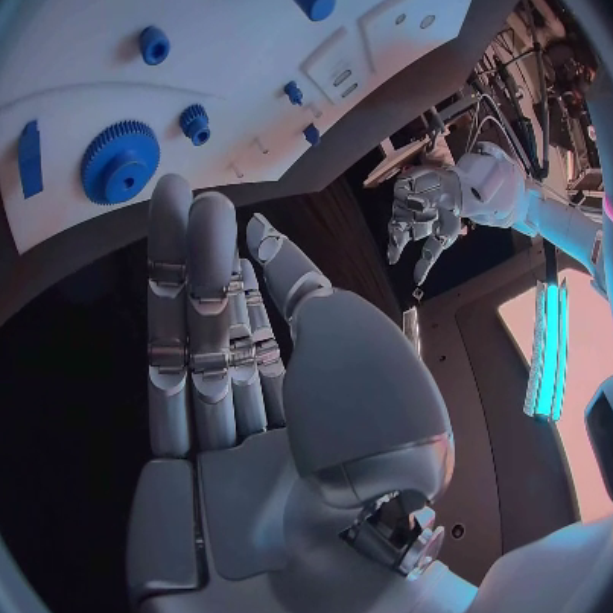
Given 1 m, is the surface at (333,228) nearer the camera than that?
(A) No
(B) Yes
(A) No
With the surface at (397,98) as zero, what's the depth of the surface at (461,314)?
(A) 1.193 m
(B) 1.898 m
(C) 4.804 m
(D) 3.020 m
(B) 1.898 m
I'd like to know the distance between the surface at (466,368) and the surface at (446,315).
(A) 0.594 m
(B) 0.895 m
(B) 0.895 m
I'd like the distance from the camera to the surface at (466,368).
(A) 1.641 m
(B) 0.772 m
(A) 1.641 m
